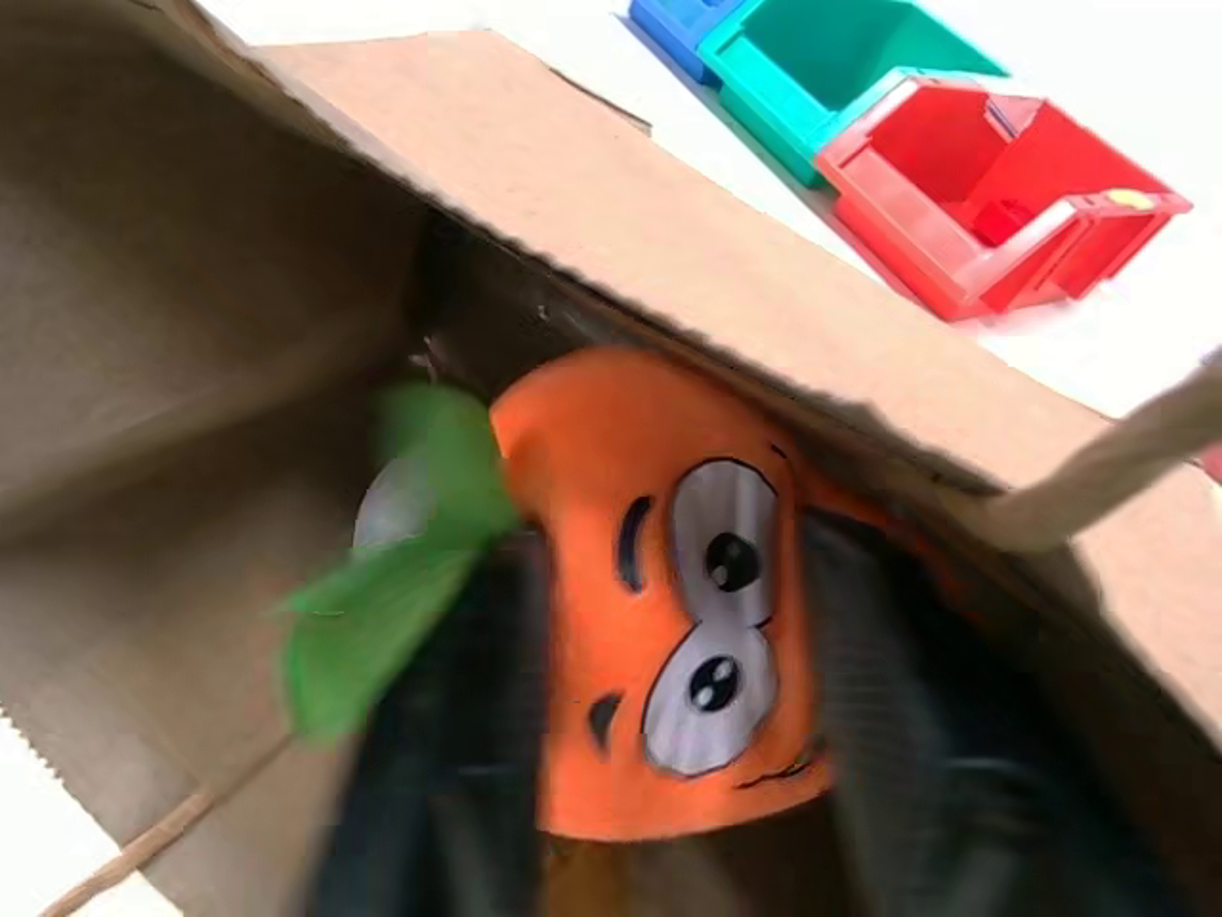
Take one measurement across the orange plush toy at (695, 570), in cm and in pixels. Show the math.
True size ≈ 6.3 cm
Endpoints: (671, 366), (727, 825)
Apparent size = √((727 - 671)² + (825 - 366)²) = 462 px
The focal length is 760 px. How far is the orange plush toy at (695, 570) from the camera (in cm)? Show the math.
Distance from the camera = focal length · true size / apparent size = 760 · 6.3 / 462 = 10.4 cm
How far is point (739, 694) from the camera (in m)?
0.10
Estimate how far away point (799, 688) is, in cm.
10.2
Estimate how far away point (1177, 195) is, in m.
0.43
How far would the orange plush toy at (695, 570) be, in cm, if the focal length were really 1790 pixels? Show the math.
Distance from the camera = focal length · true size / apparent size = 1790 · 6.3 / 462 = 24.4 cm
